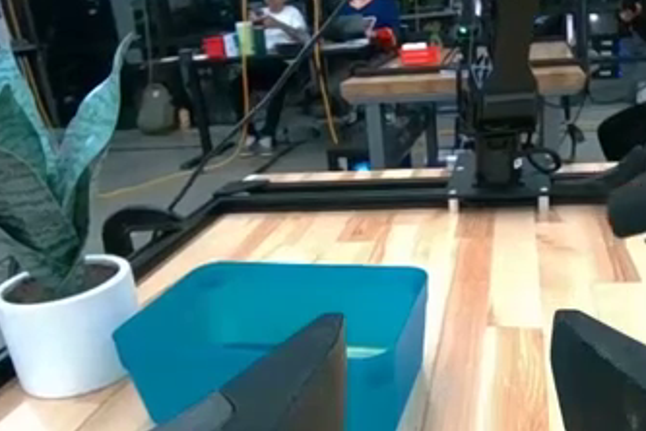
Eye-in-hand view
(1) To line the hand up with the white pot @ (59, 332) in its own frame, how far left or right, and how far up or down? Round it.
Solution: 25 cm left; 16 cm down
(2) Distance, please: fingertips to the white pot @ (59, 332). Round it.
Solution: roughly 41 cm
